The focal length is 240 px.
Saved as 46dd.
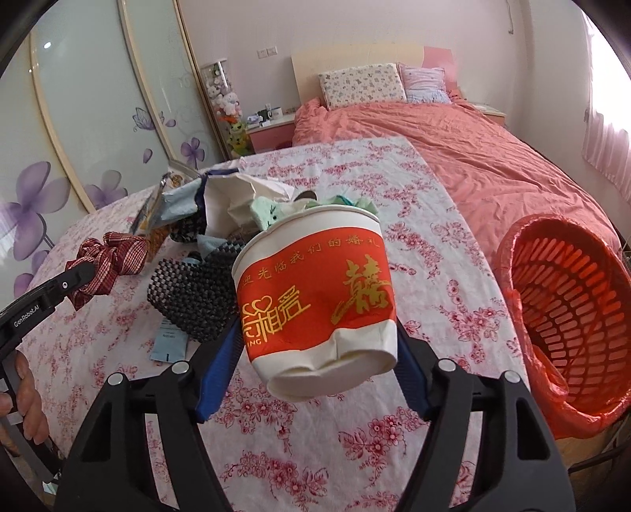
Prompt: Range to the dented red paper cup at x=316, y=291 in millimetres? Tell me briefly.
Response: I'd estimate 88 mm.

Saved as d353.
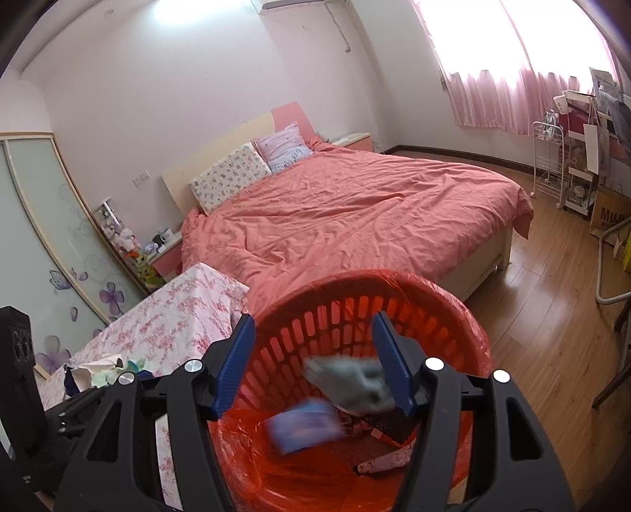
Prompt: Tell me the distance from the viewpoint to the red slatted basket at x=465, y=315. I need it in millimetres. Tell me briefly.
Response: Depth: 177 mm.

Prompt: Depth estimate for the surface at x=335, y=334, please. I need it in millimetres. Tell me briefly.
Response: 328 mm or so.

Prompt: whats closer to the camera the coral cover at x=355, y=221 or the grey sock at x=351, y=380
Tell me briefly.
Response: Looks like the grey sock.

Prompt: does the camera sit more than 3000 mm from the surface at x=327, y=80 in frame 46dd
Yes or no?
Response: No

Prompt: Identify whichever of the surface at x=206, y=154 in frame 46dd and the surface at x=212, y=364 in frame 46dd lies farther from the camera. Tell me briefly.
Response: Looks like the surface at x=206, y=154 in frame 46dd.

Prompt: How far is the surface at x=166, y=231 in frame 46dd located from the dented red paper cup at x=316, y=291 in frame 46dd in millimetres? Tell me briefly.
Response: It comes to 241 mm.

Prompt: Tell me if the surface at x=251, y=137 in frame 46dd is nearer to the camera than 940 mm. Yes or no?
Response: No

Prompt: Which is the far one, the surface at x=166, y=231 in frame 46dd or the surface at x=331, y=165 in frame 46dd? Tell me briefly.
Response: The surface at x=331, y=165 in frame 46dd is further.

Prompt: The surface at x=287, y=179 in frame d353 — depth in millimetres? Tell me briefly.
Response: About 1681 mm from the camera.

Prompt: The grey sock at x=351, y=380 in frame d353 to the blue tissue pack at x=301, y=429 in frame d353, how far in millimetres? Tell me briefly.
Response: Looks like 106 mm.

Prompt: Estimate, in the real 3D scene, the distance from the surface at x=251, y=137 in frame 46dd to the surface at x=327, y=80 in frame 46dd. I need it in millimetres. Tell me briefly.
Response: My estimate is 771 mm.

